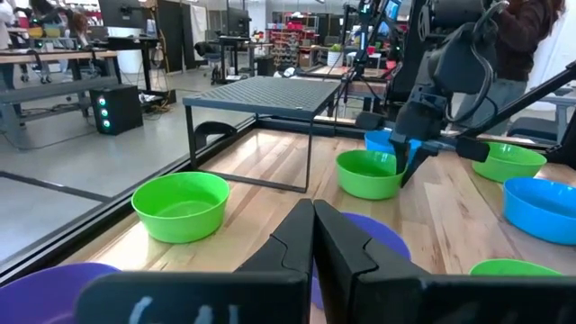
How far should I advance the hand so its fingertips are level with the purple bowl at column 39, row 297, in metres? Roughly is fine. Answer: 0.09 m.
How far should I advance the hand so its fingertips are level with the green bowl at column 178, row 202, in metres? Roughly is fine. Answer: 0.28 m.
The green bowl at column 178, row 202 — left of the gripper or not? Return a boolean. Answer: True
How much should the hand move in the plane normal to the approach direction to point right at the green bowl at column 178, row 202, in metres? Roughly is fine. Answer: Left: 0.17 m / down: 0.14 m.
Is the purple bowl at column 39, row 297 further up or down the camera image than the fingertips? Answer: Down.
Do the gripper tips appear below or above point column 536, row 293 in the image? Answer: Above.
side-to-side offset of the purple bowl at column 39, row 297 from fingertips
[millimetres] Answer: Left: 219 mm.
